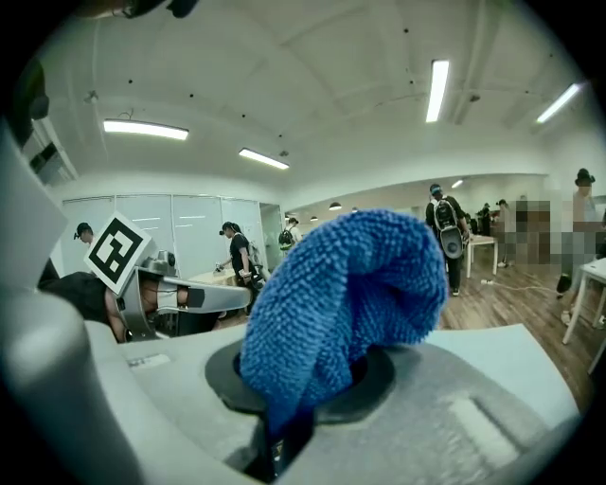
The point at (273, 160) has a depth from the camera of 255.7 cm.
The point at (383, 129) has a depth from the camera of 264.9 cm.
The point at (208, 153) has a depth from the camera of 259.5 cm.
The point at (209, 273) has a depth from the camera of 247.1 cm.
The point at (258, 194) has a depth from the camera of 382.2 cm.
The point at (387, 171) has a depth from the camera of 290.4 cm.
